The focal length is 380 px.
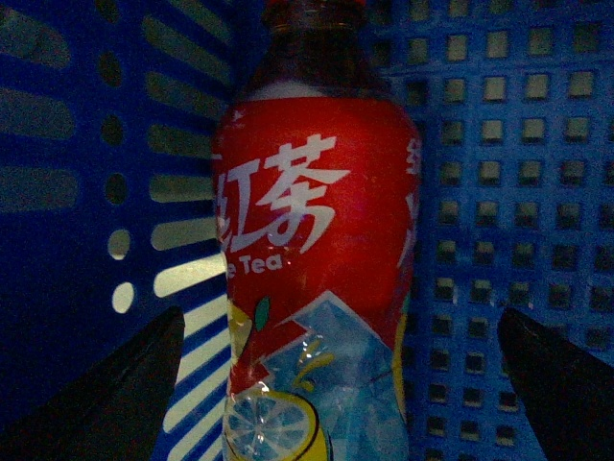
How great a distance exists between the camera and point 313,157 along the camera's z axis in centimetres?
9.8

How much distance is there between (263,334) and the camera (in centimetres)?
10.7

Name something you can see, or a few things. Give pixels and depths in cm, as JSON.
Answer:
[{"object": "blue latticed crate", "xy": [499, 145], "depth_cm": 13.9}, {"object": "plastic bottle", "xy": [307, 260], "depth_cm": 10.1}]

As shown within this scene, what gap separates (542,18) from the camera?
0.428 ft

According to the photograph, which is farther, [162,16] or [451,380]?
[451,380]

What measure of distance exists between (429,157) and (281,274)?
0.079m

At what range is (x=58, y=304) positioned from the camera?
8.4 cm

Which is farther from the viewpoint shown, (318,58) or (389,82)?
(389,82)

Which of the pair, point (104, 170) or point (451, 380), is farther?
point (451, 380)

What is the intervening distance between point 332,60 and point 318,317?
7.0 cm

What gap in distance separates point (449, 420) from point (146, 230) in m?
0.141

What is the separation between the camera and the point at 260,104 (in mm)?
104

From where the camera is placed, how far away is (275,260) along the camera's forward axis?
4.08 inches

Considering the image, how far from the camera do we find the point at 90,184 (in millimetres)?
89

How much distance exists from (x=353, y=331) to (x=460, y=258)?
0.224ft

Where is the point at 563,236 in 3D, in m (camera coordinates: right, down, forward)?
(0.095, 0.001, 0.140)

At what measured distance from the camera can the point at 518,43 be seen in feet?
0.436

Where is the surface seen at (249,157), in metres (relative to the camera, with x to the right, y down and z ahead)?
(-0.015, -0.021, 0.102)
